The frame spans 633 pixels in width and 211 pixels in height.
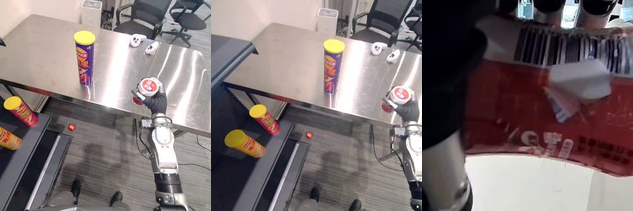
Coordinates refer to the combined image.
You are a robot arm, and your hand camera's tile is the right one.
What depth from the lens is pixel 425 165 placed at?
0.066 meters

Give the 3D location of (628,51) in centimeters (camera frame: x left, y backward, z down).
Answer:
(-3.8, -9.2, -2.1)

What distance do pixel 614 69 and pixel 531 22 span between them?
3.9cm

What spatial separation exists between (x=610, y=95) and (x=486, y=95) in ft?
0.150

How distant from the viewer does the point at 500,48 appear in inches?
3.46

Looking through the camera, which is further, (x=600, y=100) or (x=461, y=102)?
(x=600, y=100)

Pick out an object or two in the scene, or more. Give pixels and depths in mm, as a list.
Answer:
- gum tub (574, 103): 88 mm

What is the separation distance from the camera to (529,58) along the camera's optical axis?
3.49 inches

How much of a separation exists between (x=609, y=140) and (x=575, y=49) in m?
0.037

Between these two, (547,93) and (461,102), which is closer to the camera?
(461,102)

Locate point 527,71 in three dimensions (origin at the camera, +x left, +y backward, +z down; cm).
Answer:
(0.0, -8.8, -1.3)

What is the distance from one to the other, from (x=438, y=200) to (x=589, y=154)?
58 millimetres

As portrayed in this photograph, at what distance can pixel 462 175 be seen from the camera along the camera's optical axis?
0.079m

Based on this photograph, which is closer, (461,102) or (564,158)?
(461,102)

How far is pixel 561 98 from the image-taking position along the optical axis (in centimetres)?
8.8

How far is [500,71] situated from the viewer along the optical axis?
0.086 meters

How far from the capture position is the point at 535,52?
0.090 m

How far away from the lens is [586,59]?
9.0 centimetres
